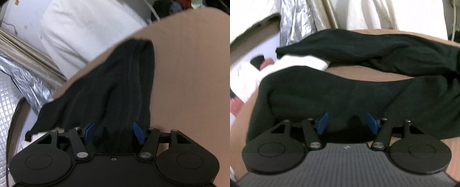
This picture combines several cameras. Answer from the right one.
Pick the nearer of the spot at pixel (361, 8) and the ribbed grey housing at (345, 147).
The ribbed grey housing at (345, 147)

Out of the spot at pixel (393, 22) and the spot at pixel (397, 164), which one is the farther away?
The spot at pixel (393, 22)

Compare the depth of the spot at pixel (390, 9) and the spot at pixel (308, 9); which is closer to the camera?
The spot at pixel (390, 9)

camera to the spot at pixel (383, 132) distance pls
3.0in

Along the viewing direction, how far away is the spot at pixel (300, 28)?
33.8in

